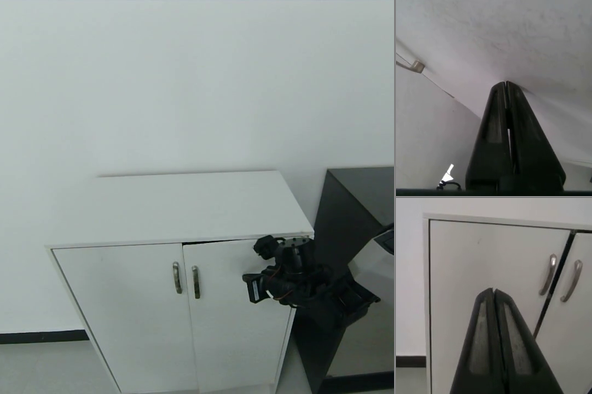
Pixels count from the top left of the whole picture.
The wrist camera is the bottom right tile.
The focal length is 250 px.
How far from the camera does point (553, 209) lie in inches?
17.39

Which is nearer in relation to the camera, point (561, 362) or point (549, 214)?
point (549, 214)

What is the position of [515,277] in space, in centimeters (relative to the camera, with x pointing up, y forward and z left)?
(3.3, 44.4, -3.7)

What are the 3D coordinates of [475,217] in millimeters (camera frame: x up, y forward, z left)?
(113, 365, 28)

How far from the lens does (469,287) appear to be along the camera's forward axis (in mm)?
437

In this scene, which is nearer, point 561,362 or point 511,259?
point 511,259

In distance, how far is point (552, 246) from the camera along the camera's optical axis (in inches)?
16.51

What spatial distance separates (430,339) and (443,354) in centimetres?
5.9

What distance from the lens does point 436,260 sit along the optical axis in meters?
0.392

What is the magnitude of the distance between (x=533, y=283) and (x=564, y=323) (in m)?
0.137

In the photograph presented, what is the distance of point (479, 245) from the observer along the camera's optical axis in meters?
0.394

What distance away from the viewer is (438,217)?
1.159 ft

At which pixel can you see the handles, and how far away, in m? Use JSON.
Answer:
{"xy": [550, 275], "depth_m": 0.439}

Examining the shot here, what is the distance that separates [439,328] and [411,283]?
0.954 ft

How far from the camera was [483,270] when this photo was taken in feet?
1.388

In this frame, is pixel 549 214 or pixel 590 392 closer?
pixel 549 214

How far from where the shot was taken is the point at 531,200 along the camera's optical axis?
0.468 meters

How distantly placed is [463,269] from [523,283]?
113 millimetres
